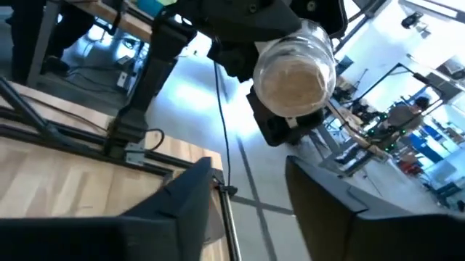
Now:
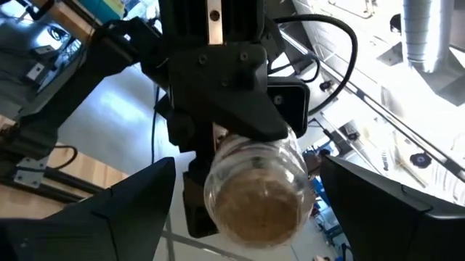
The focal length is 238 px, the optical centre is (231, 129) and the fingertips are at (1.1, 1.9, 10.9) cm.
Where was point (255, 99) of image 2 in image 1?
[275, 9]
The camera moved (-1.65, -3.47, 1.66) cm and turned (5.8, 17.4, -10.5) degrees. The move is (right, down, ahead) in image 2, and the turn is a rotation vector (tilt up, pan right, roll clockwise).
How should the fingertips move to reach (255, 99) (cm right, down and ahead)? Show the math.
Same point in image 1: (275, 9)
Lens distortion: small
With the camera's turn undone = (275, 9) rotated by (-5.8, -17.4, 10.5) degrees = (220, 43)
Disparity in y = 43 - 99 = -56 px
Pixels from centre = 43 - 129 = -86 px
Depth = (focal length × move down - pixels from centre × move ahead) / disparity = (238 × (-3.47) - (-86) × 1.66) / (-56) = (-825.86 - (-142.76)) / (-56) = -683.1 / (-56) = 12.2 cm
Right of the camera = (x - centre x) × depth / focal length = (255 - 231) × 12.2 / 238 = 1.2 cm
Down from the camera = (y - centre y) × depth / focal length = (99 - 129) × 12.2 / 238 = -1.5 cm
From the fingertips = (right, down, depth) - fingertips = (1.2, -1.5, 12.2) - (1.1, 1.9, 10.9) = (0.1, -3.4, 1.3) cm
Would closing now pinch that exact spot? no
